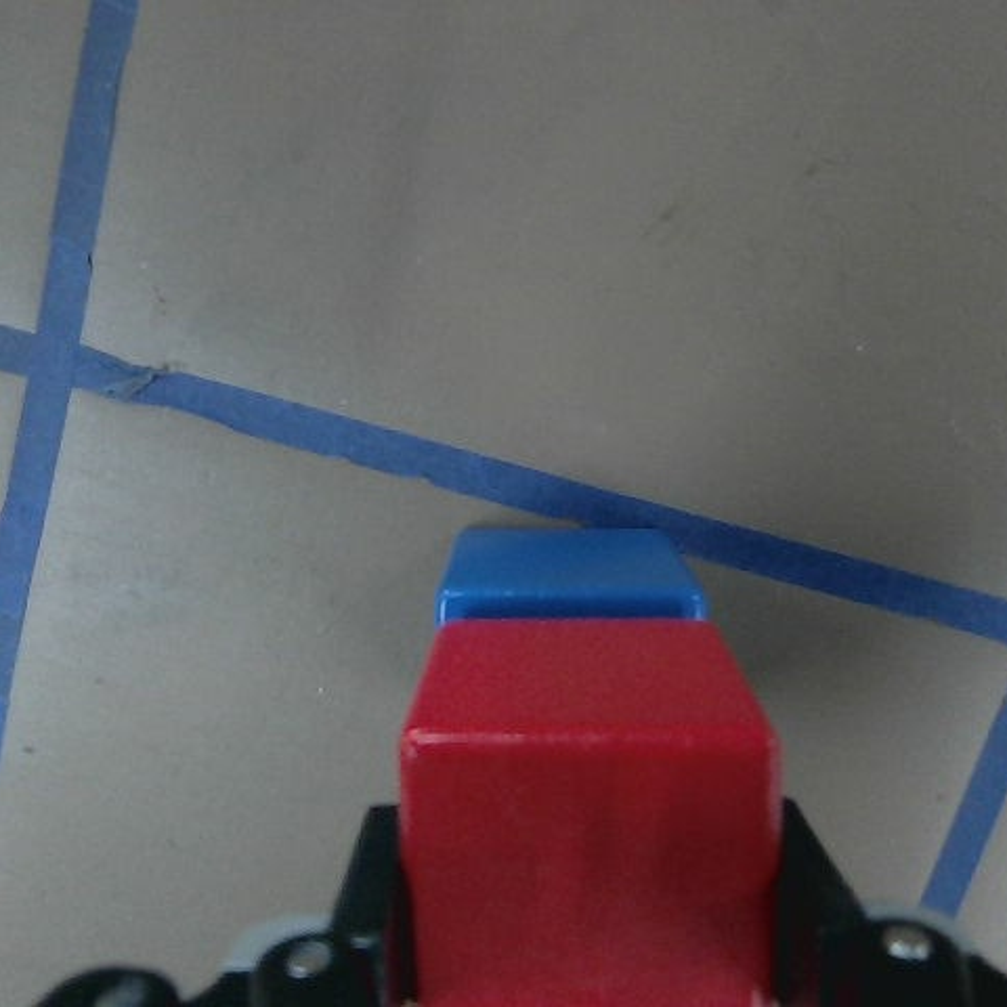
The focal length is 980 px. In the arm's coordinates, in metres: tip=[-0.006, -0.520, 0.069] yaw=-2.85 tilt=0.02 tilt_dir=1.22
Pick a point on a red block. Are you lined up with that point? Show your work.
Red block: at (586, 821)
Spot straight below the gripper: (577, 854)
Offset right in the picture ≈ -0.001 m
Offset up in the picture ≈ 0.019 m
Picture right, in the arm's axes = (cos(yaw), sin(yaw)) = (cos(-2.85), sin(-2.85)) = (-0.958, -0.287)
Picture up, in the arm's axes = (-sin(yaw), cos(yaw)) = (0.287, -0.958)
Move = offset right × picture right + offset up × picture up = -0.001 × (-0.958, -0.287) + 0.019 × (0.287, -0.958) = (0.006, -0.018) m
Target = tip + move = (-0.006, -0.520) + (0.006, -0.018) = (0.000, -0.538) m
Distance to move = √(0.006² + (-0.018)²) = 0.019 m
Lined up (within 0.02 m)? 0.019 < 0.02, so yes
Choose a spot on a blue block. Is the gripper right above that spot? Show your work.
Blue block: at (567, 577)
Spot straight below the gripper: (577, 854)
Offset right in the picture ≈ -0.001 m
Offset up in the picture ≈ 0.040 m
Picture right, in the arm's axes = (cos(yaw), sin(yaw)) = (cos(-2.85), sin(-2.85)) = (-0.958, -0.287)
Picture up, in the arm's axes = (-sin(yaw), cos(yaw)) = (0.287, -0.958)
Move = offset right × picture right + offset up × picture up = -0.001 × (-0.958, -0.287) + 0.040 × (0.287, -0.958) = (0.012, -0.038) m
Target = tip + move = (-0.006, -0.520) + (0.012, -0.038) = (0.006, -0.558) m
Distance to move = √(0.012² + (-0.038)²) = 0.040 m
Lined up (within 0.02 m)? 0.040 ≥ 0.02, so no
